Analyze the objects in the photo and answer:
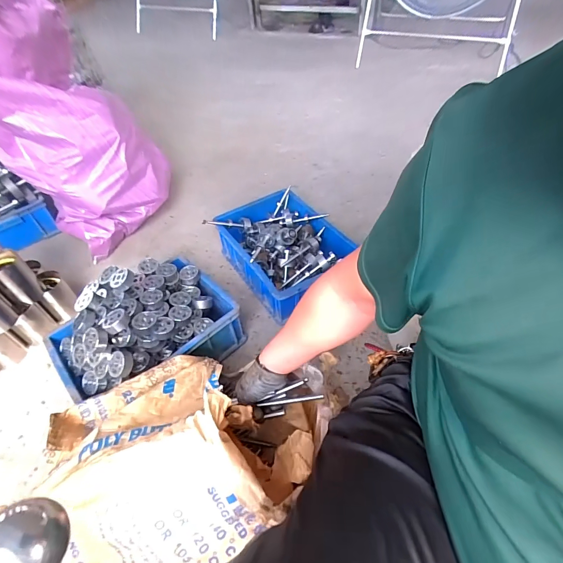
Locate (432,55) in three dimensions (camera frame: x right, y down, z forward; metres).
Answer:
(0.951, -1.427, 2.143)

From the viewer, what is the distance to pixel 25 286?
90.2cm

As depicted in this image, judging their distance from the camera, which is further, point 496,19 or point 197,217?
point 496,19

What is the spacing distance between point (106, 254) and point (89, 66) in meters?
1.427

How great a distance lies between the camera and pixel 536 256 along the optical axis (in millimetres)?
181

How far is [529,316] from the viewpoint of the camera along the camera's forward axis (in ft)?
0.621

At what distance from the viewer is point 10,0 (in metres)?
1.051

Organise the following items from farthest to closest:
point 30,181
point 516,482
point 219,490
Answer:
1. point 30,181
2. point 219,490
3. point 516,482

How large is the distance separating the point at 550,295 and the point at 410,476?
0.738 feet

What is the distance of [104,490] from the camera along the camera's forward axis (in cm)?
48.8

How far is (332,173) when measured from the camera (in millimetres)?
1519

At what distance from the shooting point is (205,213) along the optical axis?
136.5 cm

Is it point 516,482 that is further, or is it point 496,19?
point 496,19

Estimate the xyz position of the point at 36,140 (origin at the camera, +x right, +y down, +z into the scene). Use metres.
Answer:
(-0.699, -0.403, 0.968)

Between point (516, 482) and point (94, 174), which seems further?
point (94, 174)

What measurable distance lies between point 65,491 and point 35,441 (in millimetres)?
402

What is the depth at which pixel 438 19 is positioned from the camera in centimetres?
201.1

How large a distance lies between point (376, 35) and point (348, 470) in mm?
2769

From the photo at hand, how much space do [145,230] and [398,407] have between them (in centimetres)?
117.3

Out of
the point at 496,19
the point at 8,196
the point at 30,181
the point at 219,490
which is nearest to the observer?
the point at 219,490

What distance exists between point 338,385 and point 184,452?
45.2 centimetres

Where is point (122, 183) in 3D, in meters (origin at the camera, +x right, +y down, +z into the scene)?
(-0.519, -0.320, 1.105)

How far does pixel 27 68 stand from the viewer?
918 millimetres
